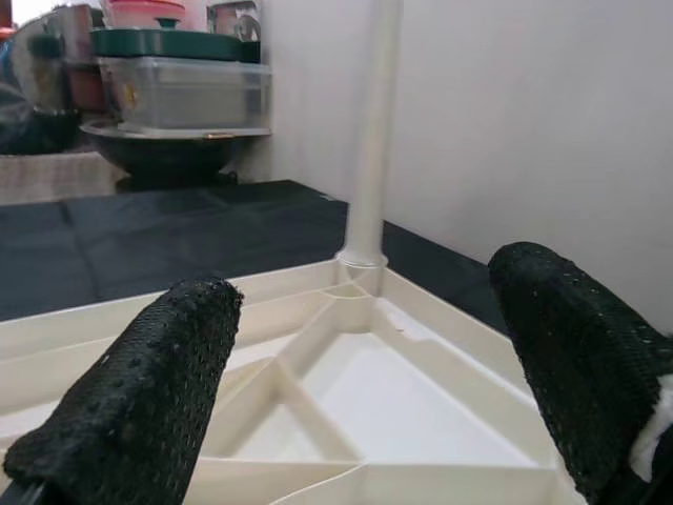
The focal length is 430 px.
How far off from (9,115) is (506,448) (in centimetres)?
120.5

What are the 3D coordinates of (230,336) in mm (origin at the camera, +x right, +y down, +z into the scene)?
(-26, 20, 99)

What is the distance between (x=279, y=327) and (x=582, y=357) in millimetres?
314

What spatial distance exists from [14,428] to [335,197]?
632 millimetres

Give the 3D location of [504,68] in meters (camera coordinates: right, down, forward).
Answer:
(0.203, -0.227, 0.523)

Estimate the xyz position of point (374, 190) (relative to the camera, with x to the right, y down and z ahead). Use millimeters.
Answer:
(34, -60, 421)

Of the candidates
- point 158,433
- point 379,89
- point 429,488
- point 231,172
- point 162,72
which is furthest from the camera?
point 231,172

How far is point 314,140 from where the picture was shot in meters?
0.84

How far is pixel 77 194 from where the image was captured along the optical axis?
108.7 cm

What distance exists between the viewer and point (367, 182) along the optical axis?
419 millimetres

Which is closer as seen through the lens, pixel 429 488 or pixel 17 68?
pixel 429 488

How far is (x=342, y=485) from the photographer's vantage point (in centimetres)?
20.5

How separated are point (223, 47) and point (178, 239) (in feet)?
1.68

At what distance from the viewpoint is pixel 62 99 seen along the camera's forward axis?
1.07m

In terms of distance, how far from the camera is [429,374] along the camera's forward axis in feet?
1.06

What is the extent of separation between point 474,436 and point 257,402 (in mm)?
142

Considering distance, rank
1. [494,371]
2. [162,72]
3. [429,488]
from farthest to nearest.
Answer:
1. [162,72]
2. [494,371]
3. [429,488]

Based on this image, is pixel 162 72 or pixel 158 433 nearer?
pixel 158 433

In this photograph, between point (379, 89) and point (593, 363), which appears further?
point (379, 89)

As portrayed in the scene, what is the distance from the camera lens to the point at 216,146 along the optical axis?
91.4 centimetres

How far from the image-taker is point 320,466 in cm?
21.3

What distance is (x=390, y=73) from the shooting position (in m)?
0.38
